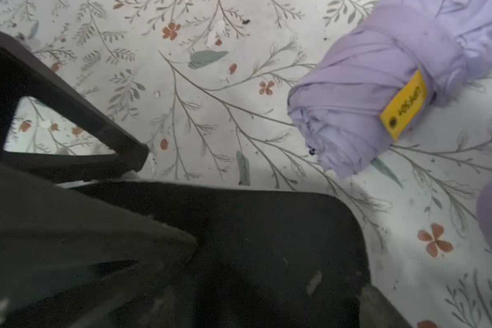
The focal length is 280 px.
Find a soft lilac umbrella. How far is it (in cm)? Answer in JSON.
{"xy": [450, 19], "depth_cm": 13.2}
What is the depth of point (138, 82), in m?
0.23
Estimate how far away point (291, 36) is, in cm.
20.9
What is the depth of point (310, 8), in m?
0.22
